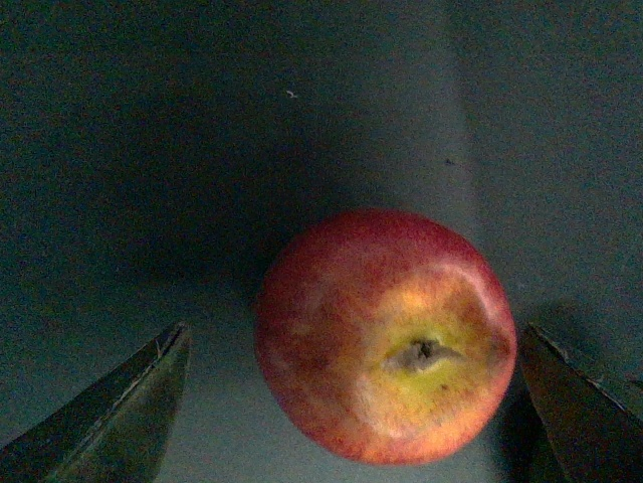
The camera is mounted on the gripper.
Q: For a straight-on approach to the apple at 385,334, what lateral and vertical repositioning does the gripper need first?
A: To face the apple at 385,334 head-on, the hand should translate 0.7 cm right and 0.7 cm up.
